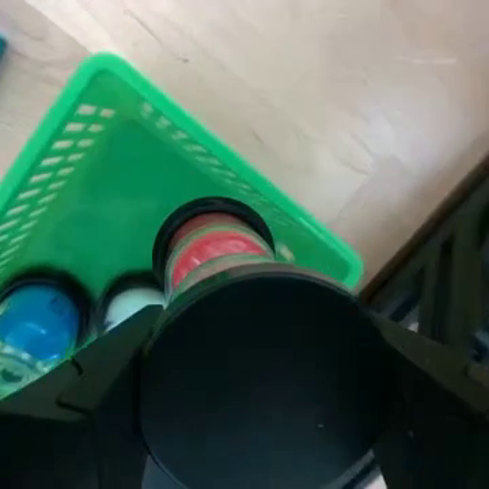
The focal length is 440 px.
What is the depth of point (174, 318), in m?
0.073
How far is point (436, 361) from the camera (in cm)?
7.4
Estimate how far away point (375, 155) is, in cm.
20.8
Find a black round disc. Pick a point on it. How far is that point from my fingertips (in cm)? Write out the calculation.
Where the fingertips would meet: at (250, 322), depth: about 10.9 cm
Black round disc: at (265, 386), depth: about 7.5 cm
Ahead = object depth - fingertip depth = 7.5 - 10.9 = -3.4 cm
Right of the fingertips: about -0.1 cm
Down from the fingertips: about 0.5 cm
Straight-line distance = sqrt(ahead^2 + right^2 + down^2) = sqrt((-3.4)^2 + (-0.1)^2 + 0.5^2) = 3.4 cm
